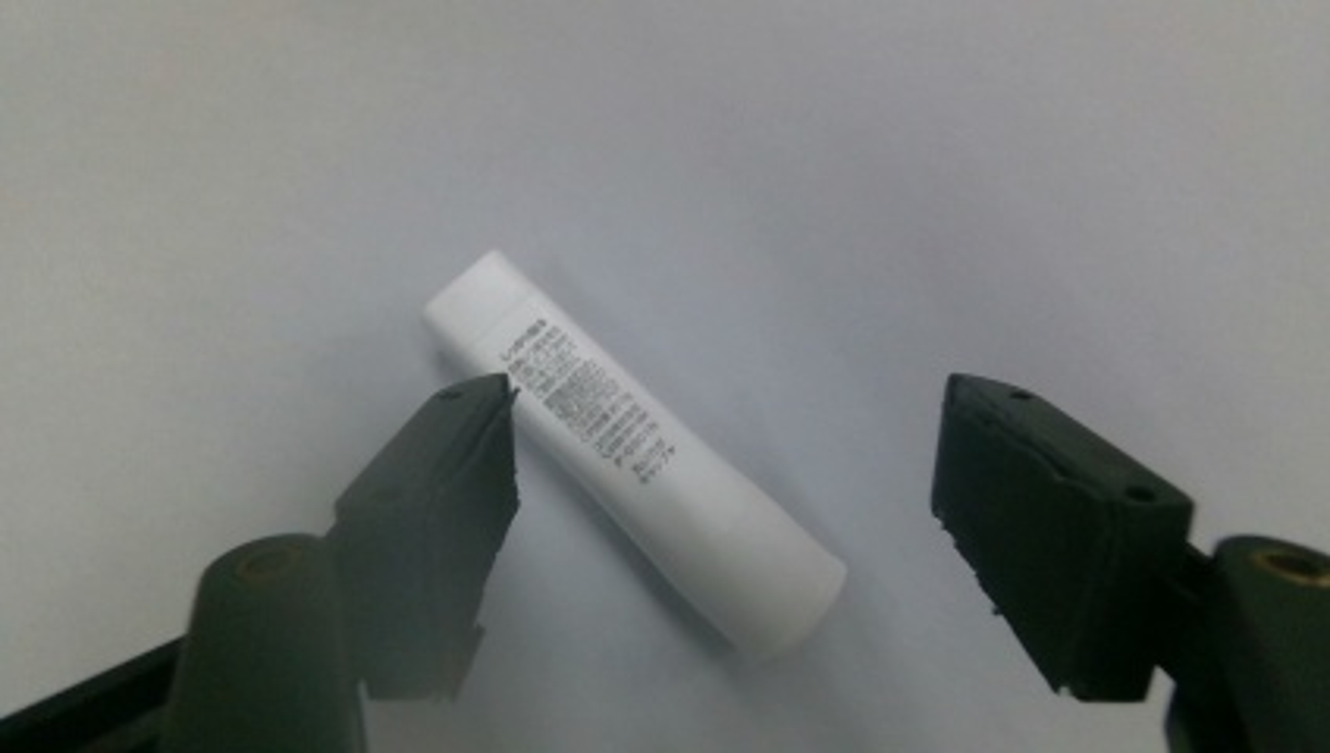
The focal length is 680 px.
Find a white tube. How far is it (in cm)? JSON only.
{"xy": [735, 556], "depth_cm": 11.6}
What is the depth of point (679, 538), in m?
0.117
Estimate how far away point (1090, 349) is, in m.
0.162
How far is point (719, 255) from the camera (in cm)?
15.5
